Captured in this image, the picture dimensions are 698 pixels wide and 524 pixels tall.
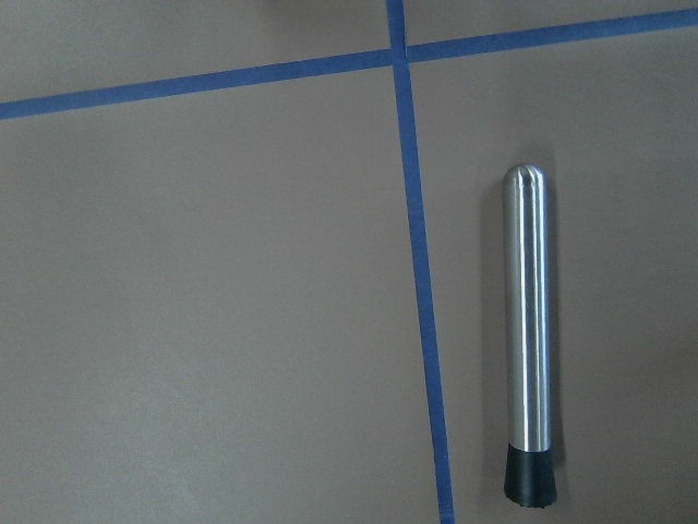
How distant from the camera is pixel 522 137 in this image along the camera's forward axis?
12.02 inches

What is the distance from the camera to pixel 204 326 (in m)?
0.33

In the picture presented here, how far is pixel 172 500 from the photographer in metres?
0.35

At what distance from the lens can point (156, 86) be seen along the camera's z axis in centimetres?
31.0

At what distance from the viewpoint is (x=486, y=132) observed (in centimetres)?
30.6

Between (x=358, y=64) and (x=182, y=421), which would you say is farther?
(x=182, y=421)

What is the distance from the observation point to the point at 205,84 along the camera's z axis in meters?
0.31

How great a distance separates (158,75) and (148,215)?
0.09 metres

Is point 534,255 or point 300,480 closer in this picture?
point 534,255

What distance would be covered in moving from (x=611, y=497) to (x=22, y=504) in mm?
406

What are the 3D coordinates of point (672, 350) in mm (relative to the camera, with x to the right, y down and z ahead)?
(204, 54, 320)

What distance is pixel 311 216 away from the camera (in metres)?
0.32

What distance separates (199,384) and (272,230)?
11.5 cm

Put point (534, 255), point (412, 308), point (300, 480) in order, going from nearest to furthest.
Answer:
1. point (534, 255)
2. point (412, 308)
3. point (300, 480)

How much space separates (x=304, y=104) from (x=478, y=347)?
0.614 ft

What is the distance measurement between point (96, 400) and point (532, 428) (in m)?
0.28

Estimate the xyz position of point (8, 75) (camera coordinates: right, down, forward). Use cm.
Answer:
(-21.2, -11.7, 31.3)

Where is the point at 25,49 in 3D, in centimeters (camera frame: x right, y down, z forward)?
(-19.9, -13.2, 31.0)

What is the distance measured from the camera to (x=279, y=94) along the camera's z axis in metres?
0.31

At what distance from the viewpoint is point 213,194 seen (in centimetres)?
31.8

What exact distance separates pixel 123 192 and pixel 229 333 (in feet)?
0.37

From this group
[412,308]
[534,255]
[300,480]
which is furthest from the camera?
[300,480]
